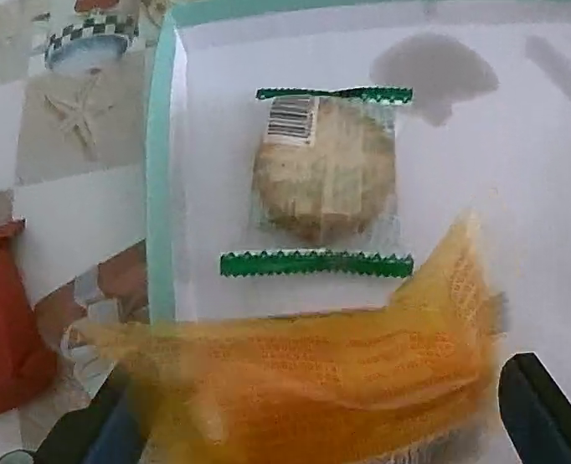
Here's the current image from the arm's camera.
The distance from the camera to the spot at (316, 229) is 176 millimetres.
The camera is separated from the spot at (264, 42) by 220 millimetres.
The camera sees the spot at (372, 73) at a depth of 213 millimetres.
Along the camera's viewing axis, the spot at (437, 157) is 200 millimetres out.
The spot at (434, 193) and the spot at (75, 157) sit about 155 millimetres from each other.
Seen from the camera, the spot at (434, 193) lies at a depth of 196 millimetres.
